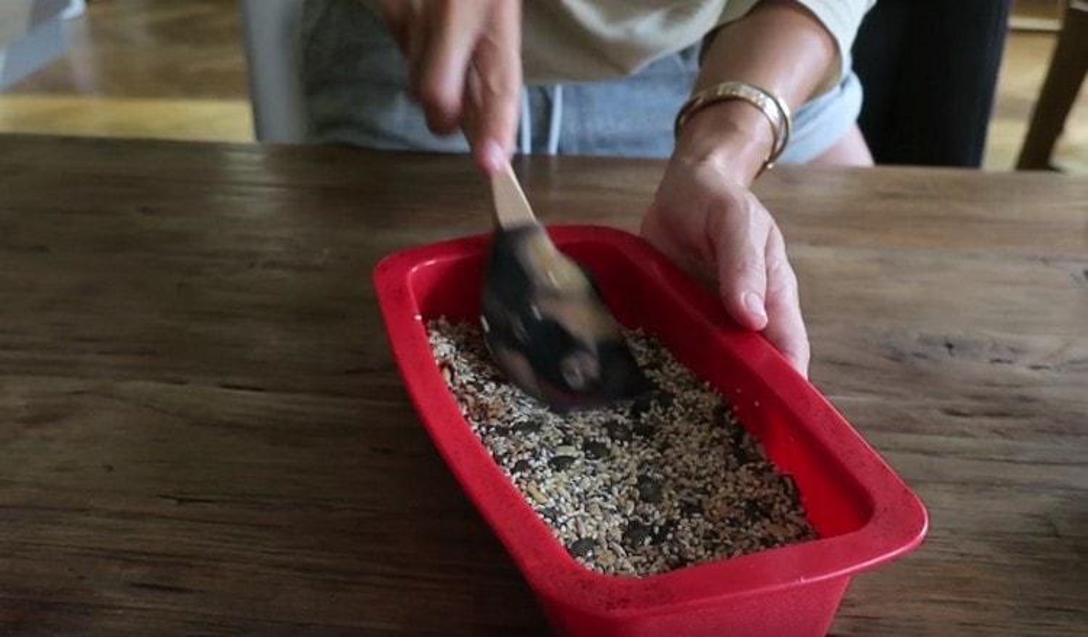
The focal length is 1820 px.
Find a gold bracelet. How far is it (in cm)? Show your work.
Pixel: (747, 96)
Edges: (691, 96), (792, 126)
Span in the image = sqrt((792 - 691)^2 + (126 - 96)^2) = 105 px
Real span ≈ 6.3 cm
Distance from the camera = focal length * real span / span in the image = 1820 * 6.3 / 105 = 109.2 cm
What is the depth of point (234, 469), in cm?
85.9
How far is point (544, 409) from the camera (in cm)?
88.0
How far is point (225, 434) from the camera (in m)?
0.882
